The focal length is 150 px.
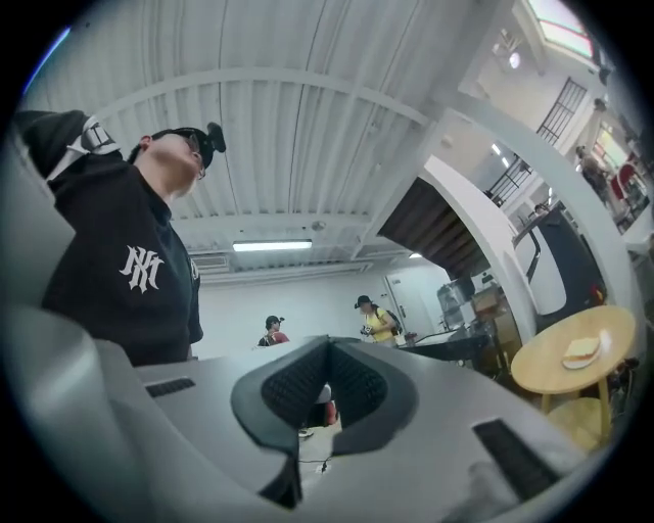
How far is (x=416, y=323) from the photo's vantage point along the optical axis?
11.187ft

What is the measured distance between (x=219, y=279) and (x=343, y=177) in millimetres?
2863

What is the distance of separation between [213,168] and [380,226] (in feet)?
8.090

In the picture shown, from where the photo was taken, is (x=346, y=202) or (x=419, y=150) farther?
(x=346, y=202)

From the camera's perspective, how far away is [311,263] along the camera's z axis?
353.5 cm

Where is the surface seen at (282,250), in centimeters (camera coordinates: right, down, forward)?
(-85.1, -16.9, 288.7)

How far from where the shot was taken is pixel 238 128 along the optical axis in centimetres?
103.8

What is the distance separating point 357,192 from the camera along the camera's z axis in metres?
2.059

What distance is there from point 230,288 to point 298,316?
1596 millimetres

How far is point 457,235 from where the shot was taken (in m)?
2.253

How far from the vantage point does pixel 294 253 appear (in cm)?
307.5

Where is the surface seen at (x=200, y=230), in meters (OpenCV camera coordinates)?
(-1.710, -0.397, 1.734)

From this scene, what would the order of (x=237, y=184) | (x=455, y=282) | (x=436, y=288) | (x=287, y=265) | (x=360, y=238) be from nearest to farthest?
(x=237, y=184), (x=455, y=282), (x=360, y=238), (x=287, y=265), (x=436, y=288)

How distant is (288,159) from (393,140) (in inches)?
48.56

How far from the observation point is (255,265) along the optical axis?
10.124 feet

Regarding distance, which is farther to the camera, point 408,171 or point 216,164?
point 408,171

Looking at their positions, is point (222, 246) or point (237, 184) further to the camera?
point (222, 246)

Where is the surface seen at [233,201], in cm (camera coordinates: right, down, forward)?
(-117.9, -73.1, 171.0)

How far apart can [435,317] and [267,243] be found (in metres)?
4.493

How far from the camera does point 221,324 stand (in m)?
2.596

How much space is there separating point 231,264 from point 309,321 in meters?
1.941

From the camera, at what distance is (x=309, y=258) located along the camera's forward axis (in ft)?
11.049

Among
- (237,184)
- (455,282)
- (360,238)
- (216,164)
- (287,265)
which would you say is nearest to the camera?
(216,164)
